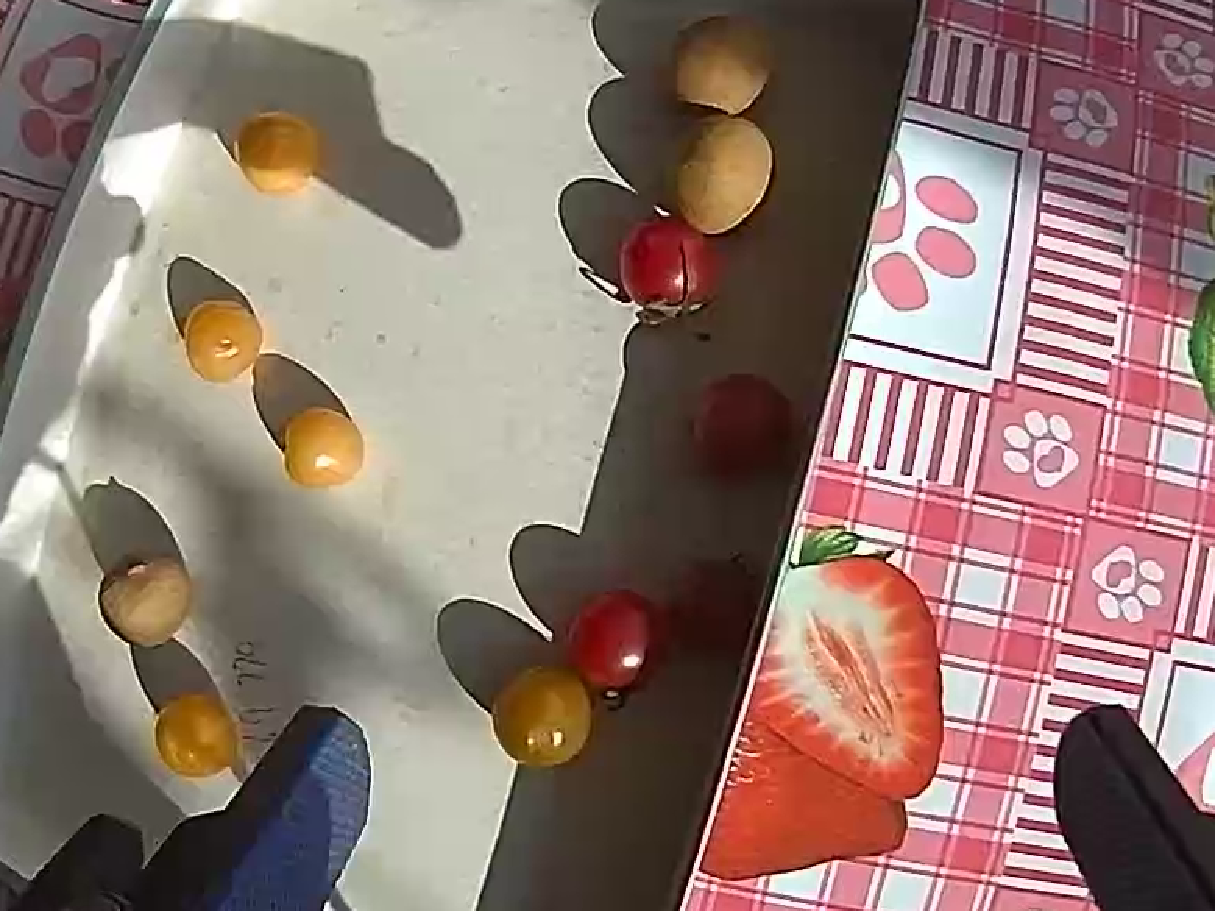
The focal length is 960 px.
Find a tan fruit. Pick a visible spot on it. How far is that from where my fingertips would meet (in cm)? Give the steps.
Where the fingertips would meet: pixel (715, 726), depth: about 12.9 cm
Tan fruit: pixel (727, 167), depth: about 21.5 cm
Forward = object depth - fingertip depth = 21.5 - 12.9 = 8.6 cm
Right of the fingertips: about 0.3 cm
Down from the fingertips: about -10.4 cm
Distance = sqrt(forward^2 + right^2 + down^2) = sqrt(8.6^2 + 0.3^2 + (-10.4)^2) = 13.5 cm
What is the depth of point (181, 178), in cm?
24.9
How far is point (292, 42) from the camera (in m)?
0.253
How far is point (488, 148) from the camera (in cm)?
24.4
